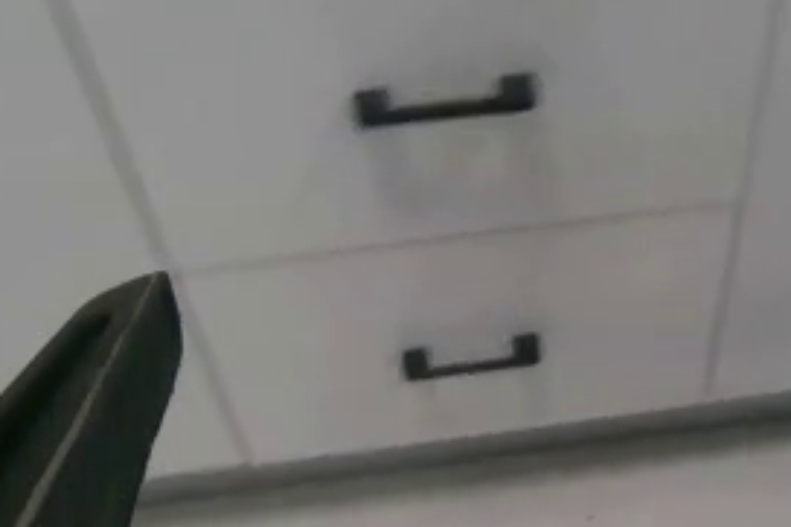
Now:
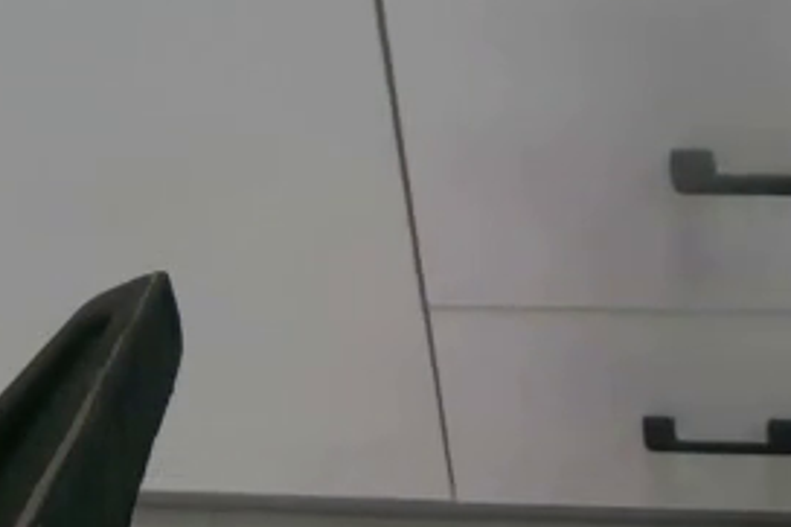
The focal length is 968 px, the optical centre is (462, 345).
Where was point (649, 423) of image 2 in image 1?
[408, 356]
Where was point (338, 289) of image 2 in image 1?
[83, 264]
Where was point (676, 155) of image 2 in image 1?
[358, 97]
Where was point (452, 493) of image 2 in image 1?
[246, 457]
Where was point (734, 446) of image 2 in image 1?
[483, 364]
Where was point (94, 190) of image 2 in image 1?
out of view
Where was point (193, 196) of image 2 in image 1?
out of view
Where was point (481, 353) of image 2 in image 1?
[234, 309]
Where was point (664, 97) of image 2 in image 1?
[329, 44]
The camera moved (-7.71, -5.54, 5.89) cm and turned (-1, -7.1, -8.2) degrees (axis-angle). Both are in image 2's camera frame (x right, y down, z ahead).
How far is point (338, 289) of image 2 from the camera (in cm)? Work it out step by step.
In image 1: (83, 264)
Lens distortion: small
Without the rotation = (83, 264) rotated by (1, 7.1, 8.2) degrees = (230, 207)
Shift in x = 230 − 338 = -108 px
Pixels from centre = 230 − 462 = -232 px
Depth = (focal length × move right − pixels from centre × move ahead) ÷ shift = (968 × (-7.71) − (-232) × 5.89) ÷ (-108) = (-7463.28 − (-1366.48)) ÷ (-108) = -6096.8 ÷ (-108) = 56.5 cm
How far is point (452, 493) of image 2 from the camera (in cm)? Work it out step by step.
In image 1: (246, 457)
Lens distortion: small
Without the rotation = (246, 457) rotated by (1, 7.1, 8.2) degrees = (357, 415)
Shift in x = 357 − 452 = -95 px
Pixels from centre = 357 − 462 = -105 px
Depth = (focal length × move right − pixels from centre × move ahead) ÷ shift = (968 × (-7.71) − (-105) × 5.89) ÷ (-95) = (-7463.28 − (-618.45)) ÷ (-95) = -6844.83 ÷ (-95) = 72.1 cm
